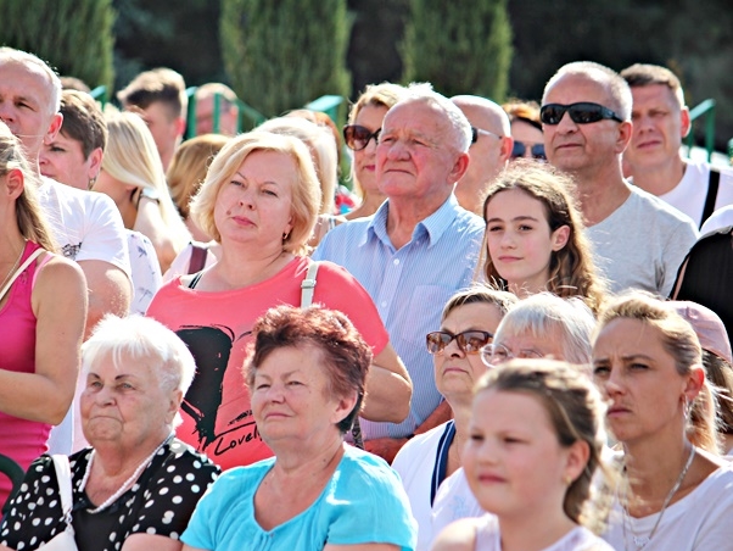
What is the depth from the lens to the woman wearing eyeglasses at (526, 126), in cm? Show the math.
Opposite edges: (518, 100), (528, 157)
True size parallel to the image plane ≈ 30.9 cm
Apparent size = √((528 − 518)² + (157 − 100)²) = 58 px
Focal length ≈ 2620 px
Depth = focal length × true size / apparent size = 2620 × 30.9 / 58 = 1395.8 cm
